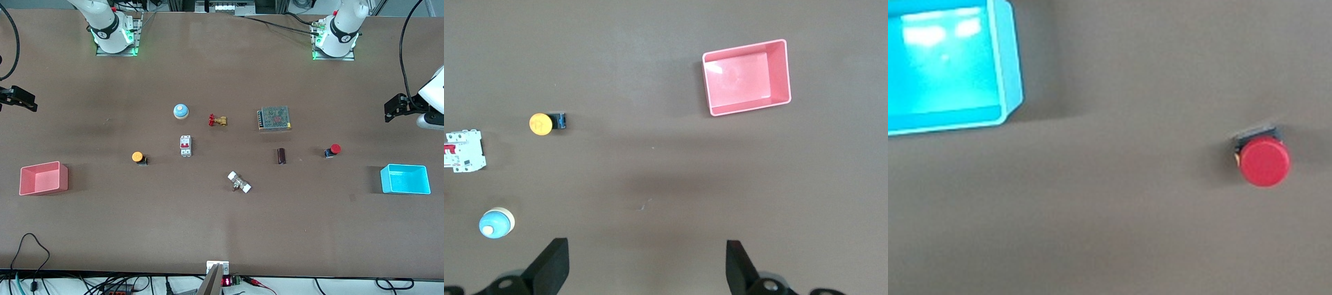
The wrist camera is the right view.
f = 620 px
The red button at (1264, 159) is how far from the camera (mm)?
477 mm
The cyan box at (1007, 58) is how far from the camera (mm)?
508 mm
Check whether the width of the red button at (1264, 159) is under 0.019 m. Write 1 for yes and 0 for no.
0
